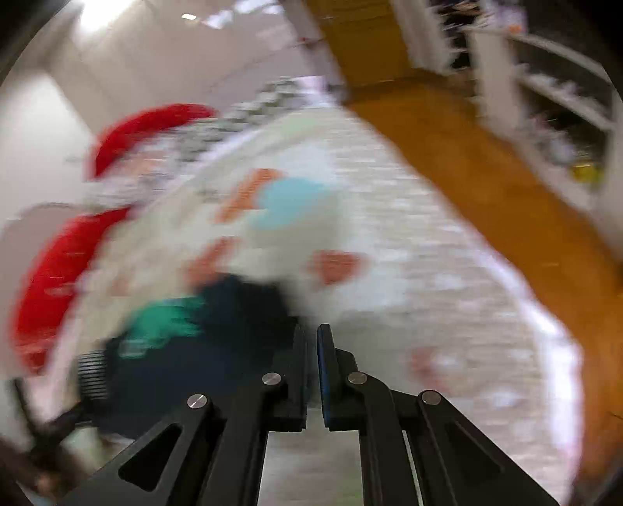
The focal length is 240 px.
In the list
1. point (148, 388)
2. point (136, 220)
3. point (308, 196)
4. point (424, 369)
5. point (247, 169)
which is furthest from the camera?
point (136, 220)

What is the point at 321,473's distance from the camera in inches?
4.29

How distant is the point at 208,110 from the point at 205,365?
3.458 feet

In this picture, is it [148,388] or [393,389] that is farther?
[148,388]

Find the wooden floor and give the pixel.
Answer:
(507,187)

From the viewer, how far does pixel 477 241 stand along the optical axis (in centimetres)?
17.2

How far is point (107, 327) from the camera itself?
31.8cm

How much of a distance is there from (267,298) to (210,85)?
2089 millimetres

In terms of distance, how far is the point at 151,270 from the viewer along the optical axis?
0.339 m

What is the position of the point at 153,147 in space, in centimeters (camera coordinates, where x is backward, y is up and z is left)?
(-64.7, 43.4, 55.4)

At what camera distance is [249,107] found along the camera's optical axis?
0.518m

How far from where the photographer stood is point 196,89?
55.41 inches

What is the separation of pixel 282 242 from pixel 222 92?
201.3 cm

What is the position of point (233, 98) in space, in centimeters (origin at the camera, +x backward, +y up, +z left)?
(-155.2, 141.0, 61.2)

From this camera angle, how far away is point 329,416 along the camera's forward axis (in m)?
0.064

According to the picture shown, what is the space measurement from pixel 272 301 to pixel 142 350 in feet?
0.578

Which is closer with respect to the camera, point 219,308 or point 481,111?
point 219,308

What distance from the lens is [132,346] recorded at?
22.7 cm
